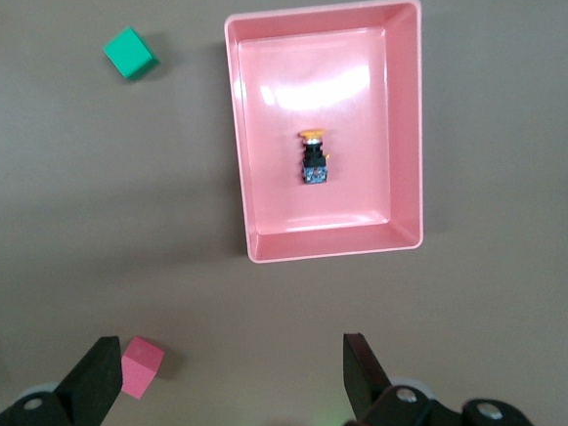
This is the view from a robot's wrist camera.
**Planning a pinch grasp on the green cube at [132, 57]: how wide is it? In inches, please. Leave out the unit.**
2.0

